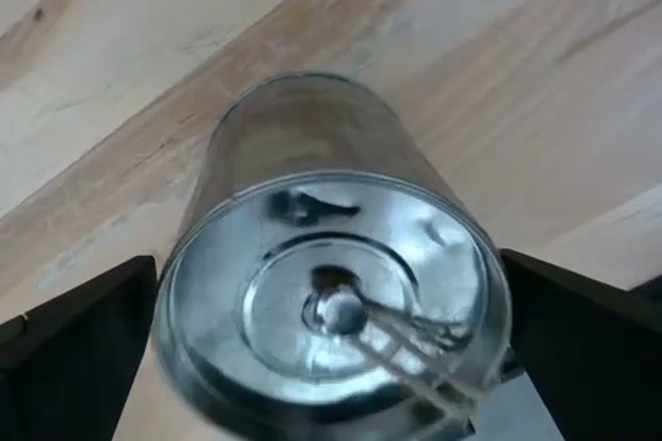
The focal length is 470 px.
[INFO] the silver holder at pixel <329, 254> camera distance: 4 in
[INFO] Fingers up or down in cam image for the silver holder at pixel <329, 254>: up
